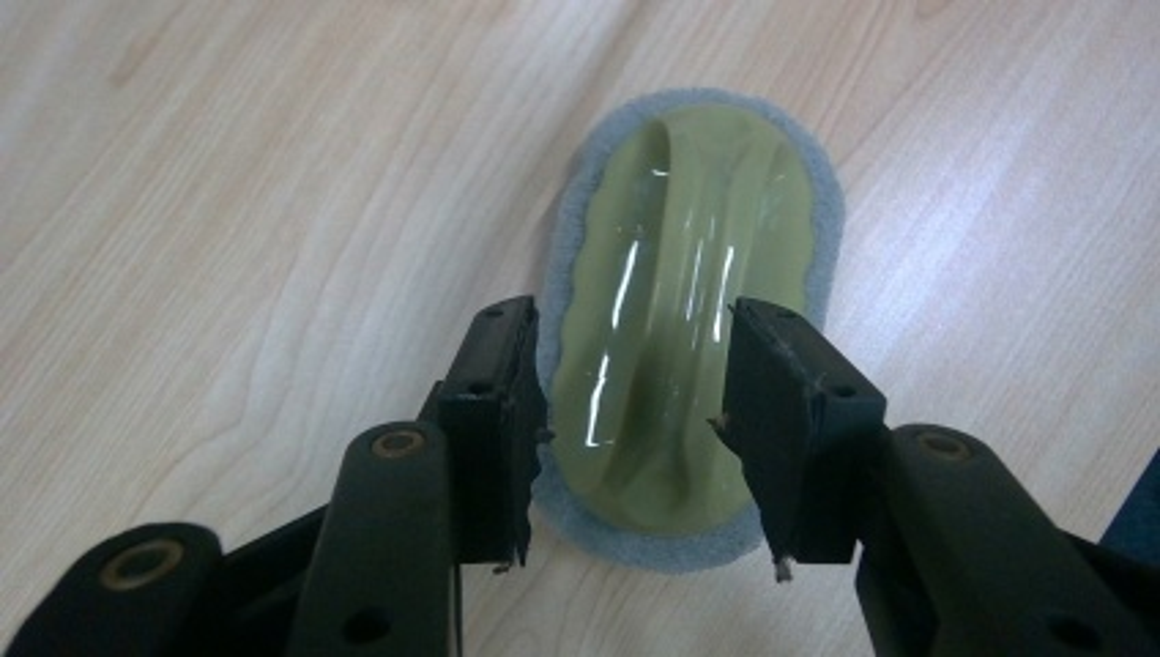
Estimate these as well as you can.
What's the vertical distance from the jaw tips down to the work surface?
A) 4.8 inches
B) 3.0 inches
B
